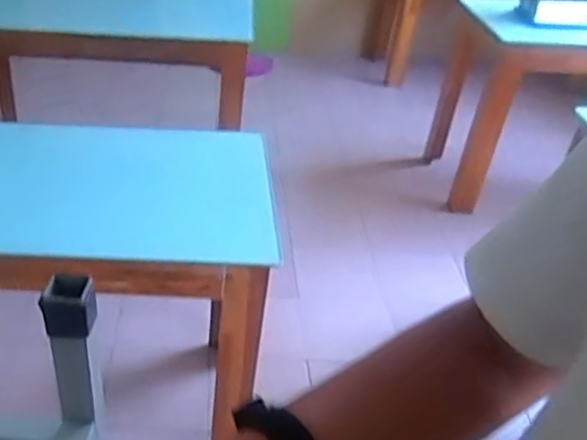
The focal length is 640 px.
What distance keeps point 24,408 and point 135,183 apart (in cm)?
82.7

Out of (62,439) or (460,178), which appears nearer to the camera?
(62,439)

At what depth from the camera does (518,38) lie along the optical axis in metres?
2.789

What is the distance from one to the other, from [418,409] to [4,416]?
179.4 centimetres

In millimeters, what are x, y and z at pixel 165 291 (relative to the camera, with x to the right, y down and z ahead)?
(-251, 140, 1233)

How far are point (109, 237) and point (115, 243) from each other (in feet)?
0.092

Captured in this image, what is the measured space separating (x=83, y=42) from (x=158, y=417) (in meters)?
1.370

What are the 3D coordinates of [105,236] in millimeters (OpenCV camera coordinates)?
(-527, 44, 1745)

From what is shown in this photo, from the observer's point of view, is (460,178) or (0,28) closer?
(0,28)

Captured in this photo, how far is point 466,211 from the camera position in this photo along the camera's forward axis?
2.848 metres

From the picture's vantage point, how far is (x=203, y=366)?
1.975 metres

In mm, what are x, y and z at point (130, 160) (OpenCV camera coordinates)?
(-440, -162, 1698)

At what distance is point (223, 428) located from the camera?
1.272 m

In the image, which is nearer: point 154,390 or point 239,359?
point 239,359

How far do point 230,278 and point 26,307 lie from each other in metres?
1.118

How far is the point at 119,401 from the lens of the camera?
1.650m

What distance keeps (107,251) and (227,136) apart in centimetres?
46.8

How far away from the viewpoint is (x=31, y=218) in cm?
160.9

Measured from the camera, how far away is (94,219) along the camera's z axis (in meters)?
1.713

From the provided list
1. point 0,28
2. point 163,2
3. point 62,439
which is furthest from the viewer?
point 163,2

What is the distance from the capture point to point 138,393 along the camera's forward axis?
5.511ft

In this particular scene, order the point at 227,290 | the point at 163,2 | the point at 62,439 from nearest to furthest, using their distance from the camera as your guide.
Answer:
the point at 62,439 → the point at 227,290 → the point at 163,2

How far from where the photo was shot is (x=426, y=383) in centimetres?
40.0
